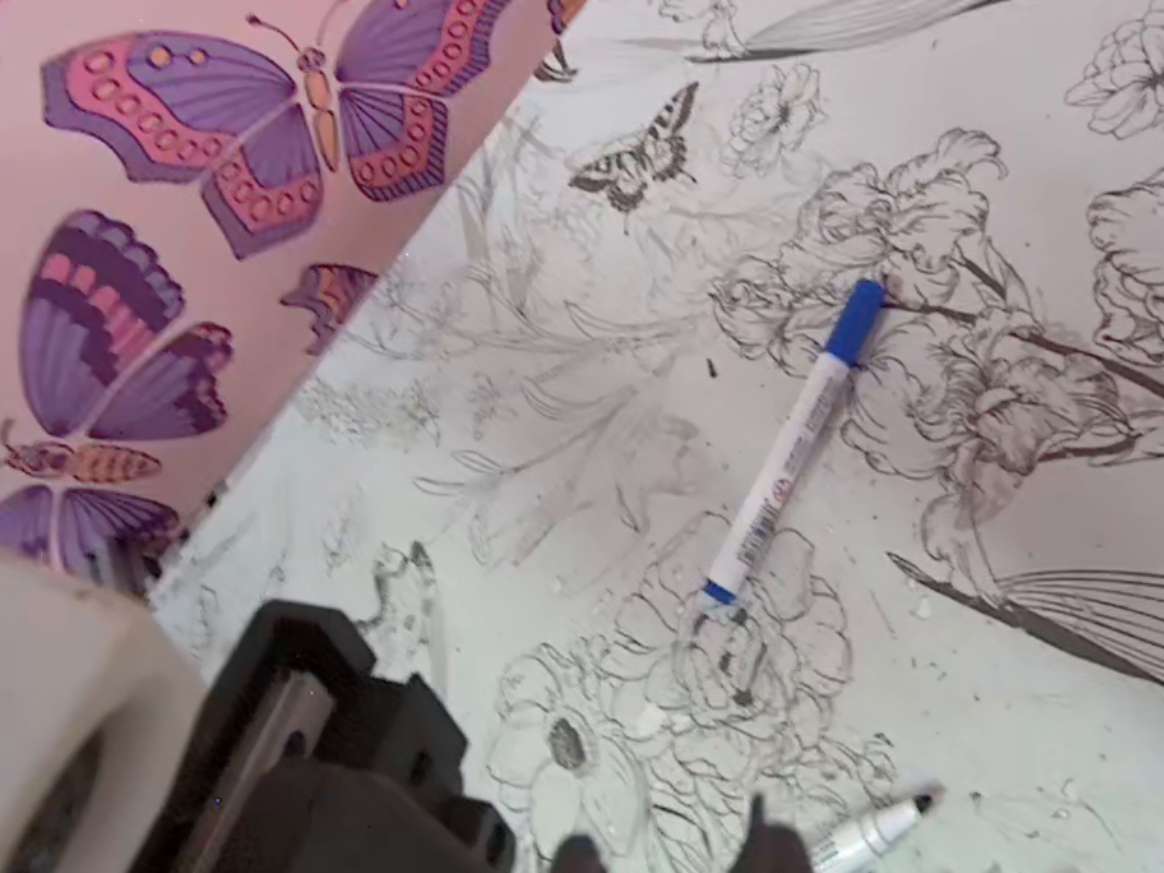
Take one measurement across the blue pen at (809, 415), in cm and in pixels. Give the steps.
Real span ≈ 13.8 cm
Opposite edges: (716, 603), (876, 282)
Apparent span = sqrt((876 - 716)^2 + (603 - 282)^2) = 359 px
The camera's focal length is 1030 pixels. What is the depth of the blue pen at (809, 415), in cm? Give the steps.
Depth = focal length * real span / apparent span = 1030 * 13.8 / 359 = 39.6 cm
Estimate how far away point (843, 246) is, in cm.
45.8
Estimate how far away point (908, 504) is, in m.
0.388
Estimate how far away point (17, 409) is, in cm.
64.5
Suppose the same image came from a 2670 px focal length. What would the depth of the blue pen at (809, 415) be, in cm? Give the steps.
Depth = focal length * real span / apparent span = 2670 * 13.8 / 359 = 102.6 cm
